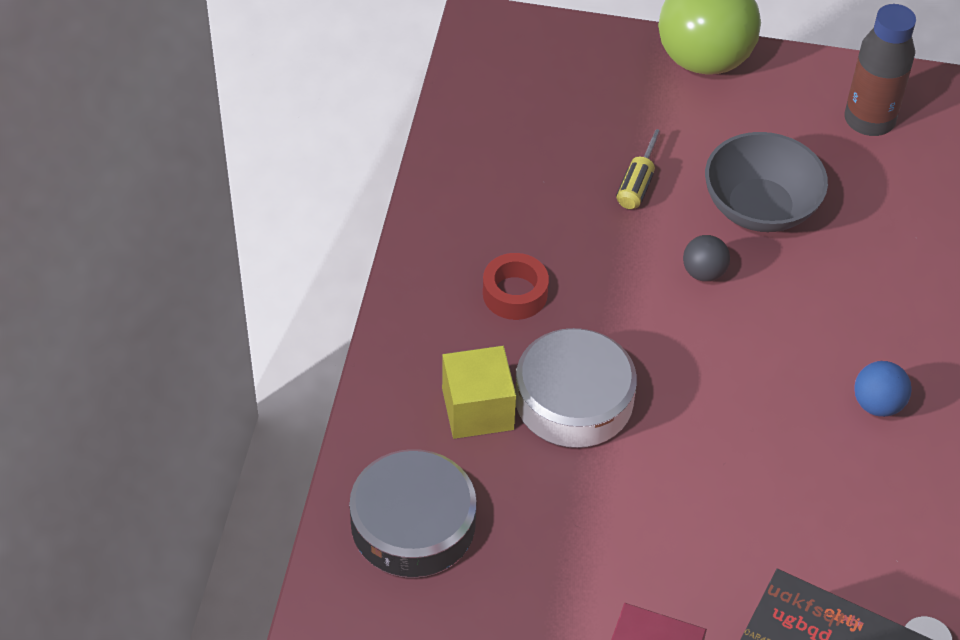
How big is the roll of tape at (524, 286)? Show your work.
Actual span ≈ 4.7 cm
Opposite edges: (483, 286), (547, 286)
Span in the image = 547 − 483 = 64 px
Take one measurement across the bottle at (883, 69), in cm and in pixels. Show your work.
Actual span ≈ 4.1 cm
Opposite edges: (857, 63), (908, 76)
Span in the image = √((908 − 857)² + (76 − 63)²) = 53 px
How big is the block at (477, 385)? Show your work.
Actual span ≈ 5.9 cm
Opposite edges: (473, 350), (484, 433)
Span in the image = √((484 − 473)² + (433 − 350)²) = 84 px
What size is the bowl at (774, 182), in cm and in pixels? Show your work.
Actual span ≈ 9.2 cm
Opposite edges: (706, 182), (827, 182)
Span in the image = 827 − 706 = 121 px
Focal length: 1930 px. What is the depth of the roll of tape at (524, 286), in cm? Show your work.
Distance from the camera = focal length × actual span / span in the image = 1930 × 4.7 / 64 = 141.7 cm
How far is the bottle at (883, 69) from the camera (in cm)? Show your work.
Distance from the camera = focal length × actual span / span in the image = 1930 × 4.1 / 53 = 149.3 cm
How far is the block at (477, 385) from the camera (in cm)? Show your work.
Distance from the camera = focal length × actual span / span in the image = 1930 × 5.9 / 84 = 135.6 cm
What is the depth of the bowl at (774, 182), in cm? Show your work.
Distance from the camera = focal length × actual span / span in the image = 1930 × 9.2 / 121 = 146.7 cm
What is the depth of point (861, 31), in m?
2.65
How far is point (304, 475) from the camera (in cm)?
219.2
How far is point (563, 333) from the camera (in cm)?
137.9
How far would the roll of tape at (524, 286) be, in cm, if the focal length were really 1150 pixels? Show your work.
Distance from the camera = focal length × actual span / span in the image = 1150 × 4.7 / 64 = 84.5 cm
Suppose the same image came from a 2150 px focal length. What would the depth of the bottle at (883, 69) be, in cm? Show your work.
Distance from the camera = focal length × actual span / span in the image = 2150 × 4.1 / 53 = 166.3 cm
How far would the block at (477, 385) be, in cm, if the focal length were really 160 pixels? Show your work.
Distance from the camera = focal length × actual span / span in the image = 160 × 5.9 / 84 = 11.2 cm
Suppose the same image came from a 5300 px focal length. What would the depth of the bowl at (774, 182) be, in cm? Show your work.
Distance from the camera = focal length × actual span / span in the image = 5300 × 9.2 / 121 = 403.0 cm
